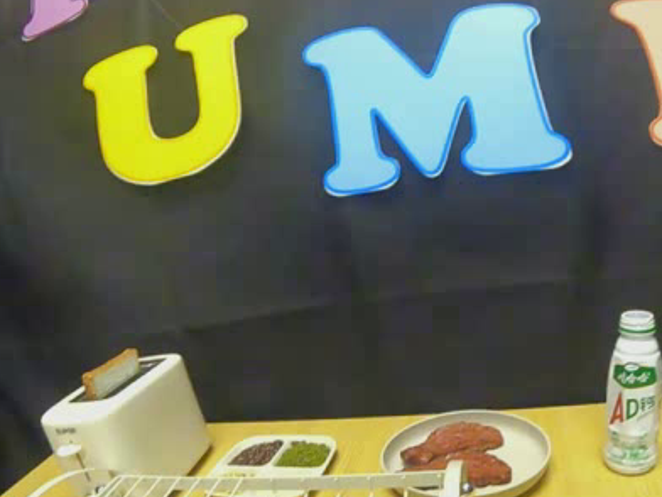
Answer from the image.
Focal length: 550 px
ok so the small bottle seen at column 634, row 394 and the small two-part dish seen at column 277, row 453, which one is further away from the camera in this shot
The small two-part dish
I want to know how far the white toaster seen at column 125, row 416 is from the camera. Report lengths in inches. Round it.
22 in
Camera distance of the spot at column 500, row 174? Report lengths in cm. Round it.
70 cm
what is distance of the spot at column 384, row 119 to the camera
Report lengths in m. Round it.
0.73 m
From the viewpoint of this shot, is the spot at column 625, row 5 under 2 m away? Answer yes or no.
Yes
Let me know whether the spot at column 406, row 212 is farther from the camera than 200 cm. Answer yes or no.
No
